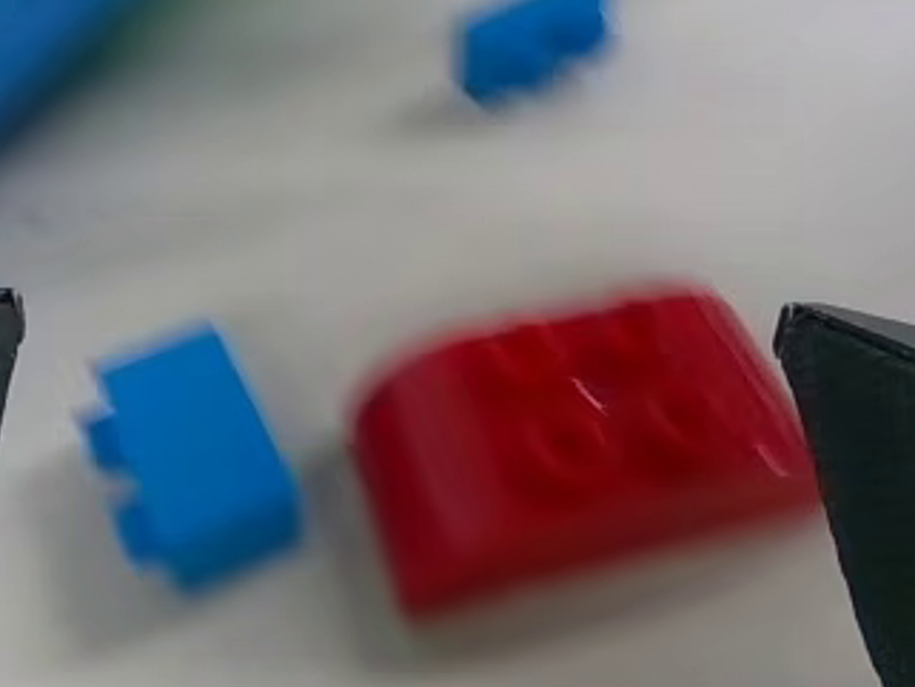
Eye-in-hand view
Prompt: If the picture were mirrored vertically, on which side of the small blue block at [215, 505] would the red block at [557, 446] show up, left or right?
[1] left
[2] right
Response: 2

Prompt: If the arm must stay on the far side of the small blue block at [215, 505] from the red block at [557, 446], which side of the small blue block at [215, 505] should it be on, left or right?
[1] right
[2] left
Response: 2

